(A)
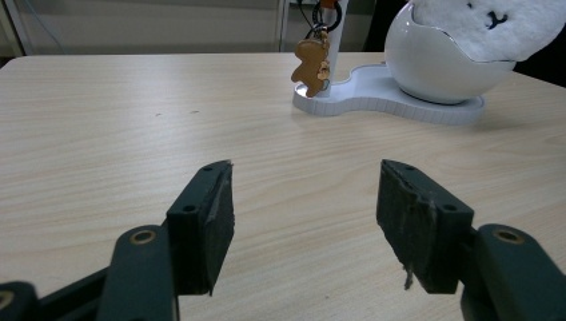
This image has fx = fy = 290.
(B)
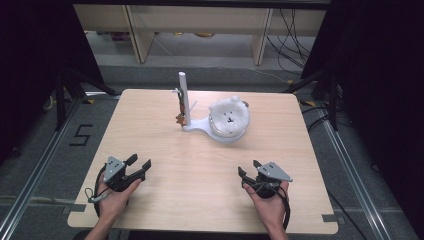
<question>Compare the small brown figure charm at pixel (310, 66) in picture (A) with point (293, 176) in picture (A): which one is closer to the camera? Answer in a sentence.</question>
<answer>In the comparison between the small brown figure charm at pixel (310, 66) in picture (A) and point (293, 176) in picture (A), the closer to the camera is point (293, 176) in picture (A).</answer>
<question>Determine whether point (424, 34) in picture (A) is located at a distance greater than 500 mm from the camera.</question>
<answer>No</answer>
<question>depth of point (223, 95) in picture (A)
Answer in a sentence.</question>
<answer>Point (223, 95) in picture (A) lies at roughly 313 mm from the camera.</answer>
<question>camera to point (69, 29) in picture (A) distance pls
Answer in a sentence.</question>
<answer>The distance between the lens and point (69, 29) in picture (A) is 1222 mm.</answer>
